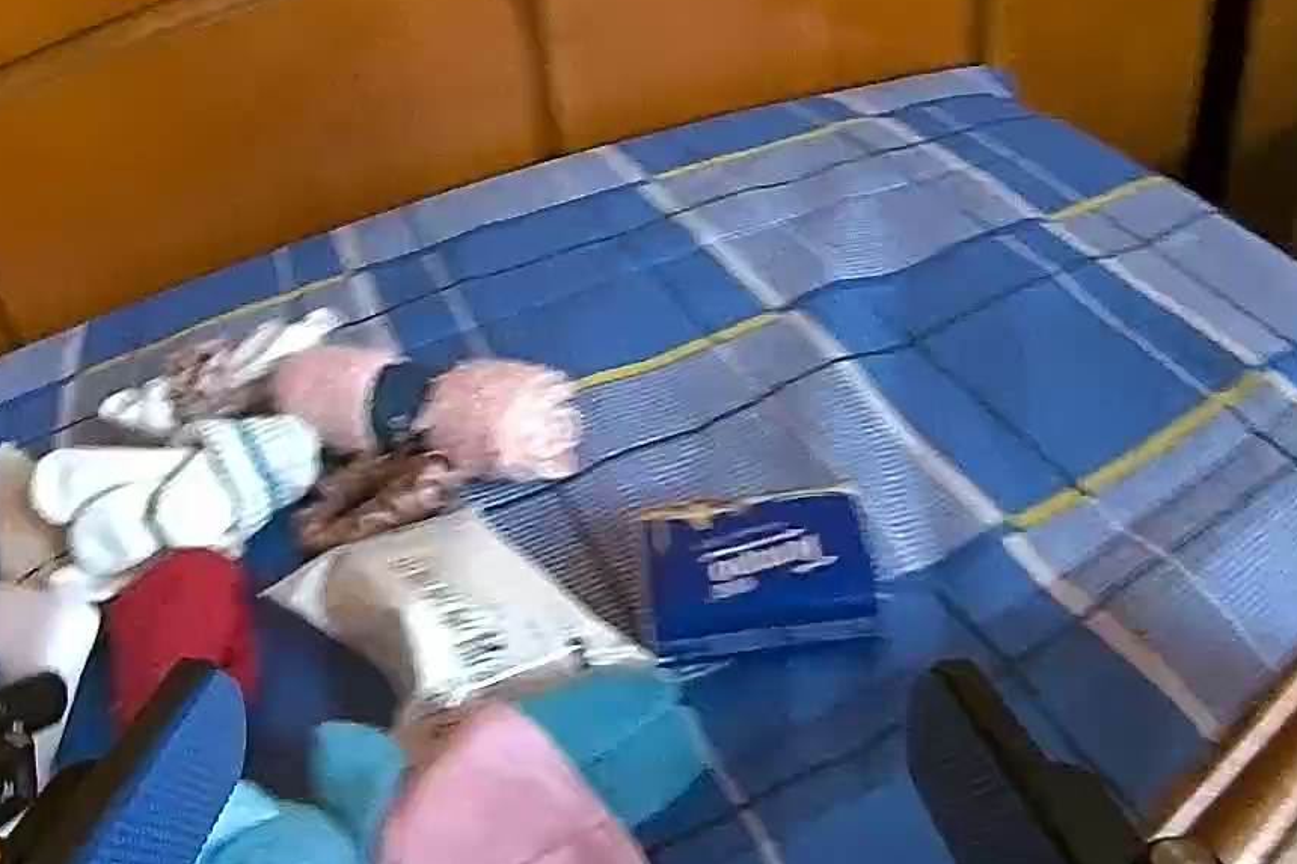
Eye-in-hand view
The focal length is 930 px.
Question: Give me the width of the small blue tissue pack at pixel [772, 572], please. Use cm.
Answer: The span of the small blue tissue pack at pixel [772, 572] from edge to edge is 7.1 cm.

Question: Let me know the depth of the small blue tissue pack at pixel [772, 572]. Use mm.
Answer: Relative to the camera, the small blue tissue pack at pixel [772, 572] sits at a depth of 276 mm.

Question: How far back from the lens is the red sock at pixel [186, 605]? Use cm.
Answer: Seen from the camera, the red sock at pixel [186, 605] lies at a depth of 29.1 cm.

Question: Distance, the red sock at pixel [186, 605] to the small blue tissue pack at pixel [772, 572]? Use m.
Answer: The red sock at pixel [186, 605] and the small blue tissue pack at pixel [772, 572] sit about 0.193 m from each other.

